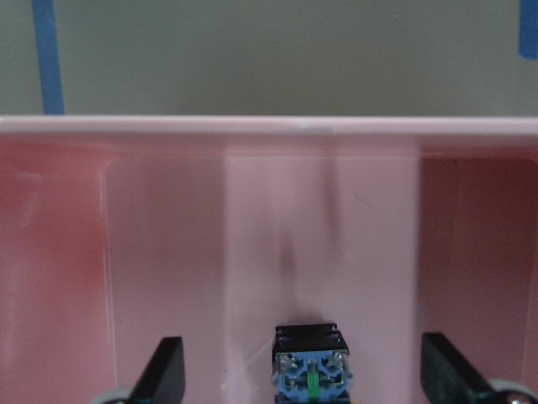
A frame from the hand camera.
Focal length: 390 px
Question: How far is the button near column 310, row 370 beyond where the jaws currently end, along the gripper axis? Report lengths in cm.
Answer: 1.2cm.

